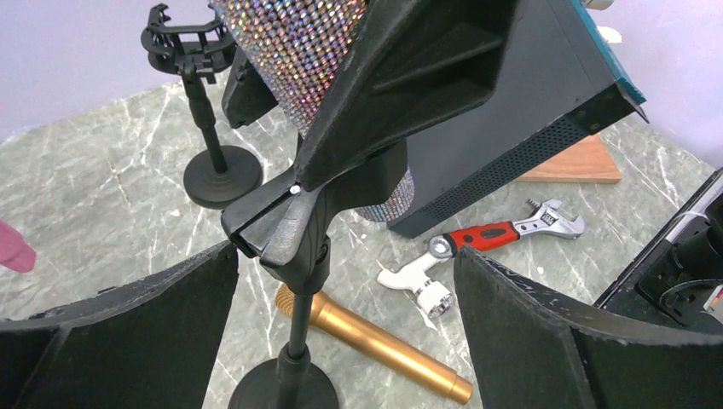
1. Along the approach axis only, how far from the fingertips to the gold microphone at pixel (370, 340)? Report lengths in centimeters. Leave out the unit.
5.7
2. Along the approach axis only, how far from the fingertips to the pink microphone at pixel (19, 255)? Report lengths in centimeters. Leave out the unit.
8.5
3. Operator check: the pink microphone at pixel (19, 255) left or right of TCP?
left
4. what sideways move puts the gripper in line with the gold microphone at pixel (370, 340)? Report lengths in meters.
0.016 to the right
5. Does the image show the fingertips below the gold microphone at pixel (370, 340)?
no
